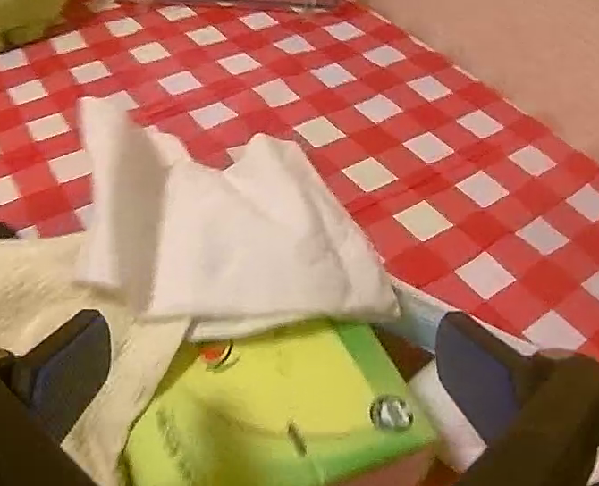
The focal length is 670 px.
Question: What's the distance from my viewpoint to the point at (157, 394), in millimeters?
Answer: 212 millimeters.

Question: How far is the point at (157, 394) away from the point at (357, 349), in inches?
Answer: approx 2.8 inches

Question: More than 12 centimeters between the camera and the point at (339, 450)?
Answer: Yes

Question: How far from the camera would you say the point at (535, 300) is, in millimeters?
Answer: It's about 358 millimeters away.

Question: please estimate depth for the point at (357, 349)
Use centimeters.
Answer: The camera is 23.2 centimeters from the point at (357, 349).

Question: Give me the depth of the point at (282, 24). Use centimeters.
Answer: Around 57.3 centimeters.

